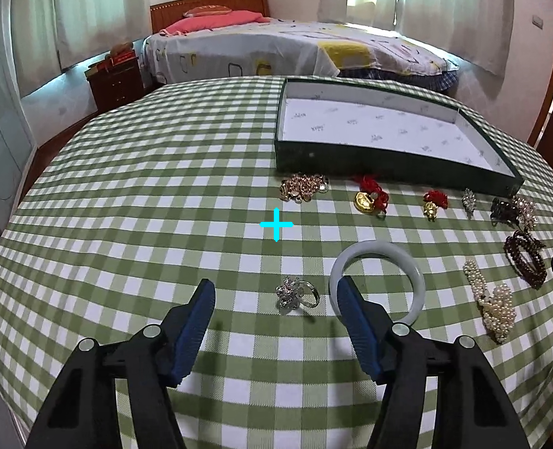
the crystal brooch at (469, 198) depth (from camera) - 20.0 cm
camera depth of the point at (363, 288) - 15.3 cm
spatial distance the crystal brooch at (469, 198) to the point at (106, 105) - 229.3 cm
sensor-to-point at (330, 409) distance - 10.3 cm
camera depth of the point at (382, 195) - 19.5 cm
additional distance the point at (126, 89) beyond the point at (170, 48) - 36.4 cm
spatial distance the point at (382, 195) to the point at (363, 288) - 8.6 cm
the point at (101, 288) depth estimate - 14.8 cm
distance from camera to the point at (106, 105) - 147.7 cm
